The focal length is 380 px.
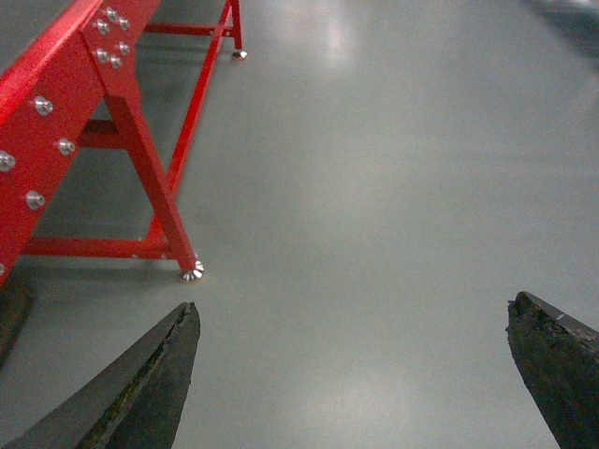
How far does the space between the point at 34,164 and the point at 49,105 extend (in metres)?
0.069

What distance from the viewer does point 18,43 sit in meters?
0.417

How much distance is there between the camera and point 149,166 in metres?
0.759

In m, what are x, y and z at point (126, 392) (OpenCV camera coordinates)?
(-0.033, 0.029, 0.069)

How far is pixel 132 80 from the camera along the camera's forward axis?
0.605m

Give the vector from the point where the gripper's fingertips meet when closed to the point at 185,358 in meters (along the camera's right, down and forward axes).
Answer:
(-0.041, 0.011, 0.002)

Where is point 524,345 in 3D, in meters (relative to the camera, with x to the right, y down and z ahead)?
(0.052, 0.027, 0.090)

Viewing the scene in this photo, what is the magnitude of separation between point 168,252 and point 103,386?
3.506 ft

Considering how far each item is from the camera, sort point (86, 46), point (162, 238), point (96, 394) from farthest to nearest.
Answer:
point (162, 238) > point (86, 46) > point (96, 394)

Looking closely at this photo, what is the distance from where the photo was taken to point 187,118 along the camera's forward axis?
145.2 cm

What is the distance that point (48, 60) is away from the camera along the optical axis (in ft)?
1.352

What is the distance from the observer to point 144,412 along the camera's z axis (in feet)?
0.247

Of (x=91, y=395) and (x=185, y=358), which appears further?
(x=185, y=358)

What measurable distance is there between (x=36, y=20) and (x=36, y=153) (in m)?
0.184

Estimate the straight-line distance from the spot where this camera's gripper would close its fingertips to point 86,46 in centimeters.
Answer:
54.6

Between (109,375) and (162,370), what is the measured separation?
1.1cm

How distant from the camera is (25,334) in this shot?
1003 millimetres

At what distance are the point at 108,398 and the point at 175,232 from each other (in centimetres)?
96.4

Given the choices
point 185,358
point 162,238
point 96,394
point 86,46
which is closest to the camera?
point 96,394

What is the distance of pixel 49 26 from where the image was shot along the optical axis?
1.472 ft

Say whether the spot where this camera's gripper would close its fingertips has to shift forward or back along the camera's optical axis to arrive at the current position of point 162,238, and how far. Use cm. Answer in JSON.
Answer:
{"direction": "forward", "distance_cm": 101.2}

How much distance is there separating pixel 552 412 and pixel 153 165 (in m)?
0.783

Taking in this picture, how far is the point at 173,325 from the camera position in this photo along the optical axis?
88 millimetres

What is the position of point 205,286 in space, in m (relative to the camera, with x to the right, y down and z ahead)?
(-0.293, 0.157, 1.114)

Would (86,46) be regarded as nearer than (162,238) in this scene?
Yes
